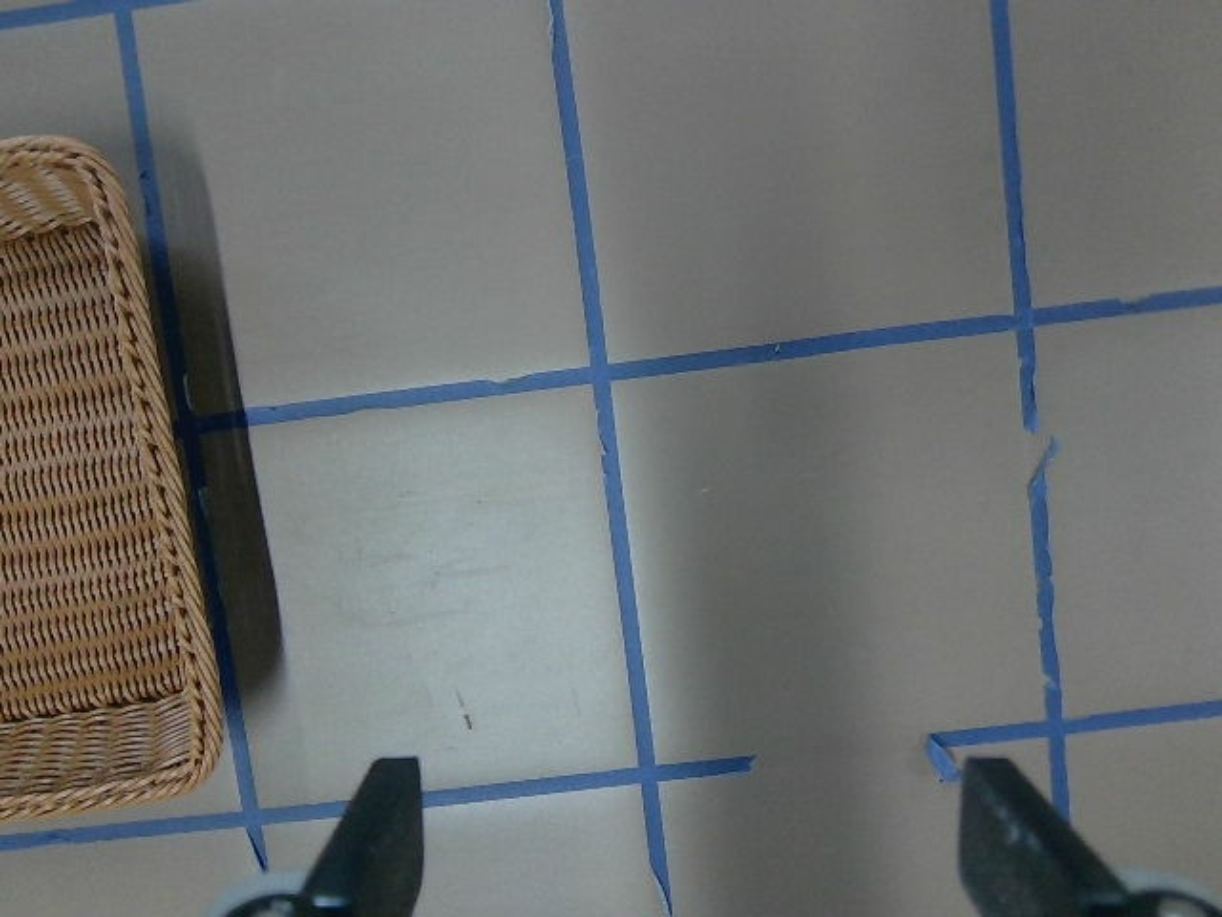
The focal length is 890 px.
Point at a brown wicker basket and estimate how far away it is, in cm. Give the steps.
Position in the image: (77, 480)
Endpoints: (111, 169), (111, 805)
Size in pixels = 805 - 169 = 636 px
Physical size ≈ 32.3 cm
Depth = focal length * physical size / size in pixels = 890 * 32.3 / 636 = 45.2 cm
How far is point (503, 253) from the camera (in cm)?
49.8
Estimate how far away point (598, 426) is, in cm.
50.6
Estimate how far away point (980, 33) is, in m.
0.483
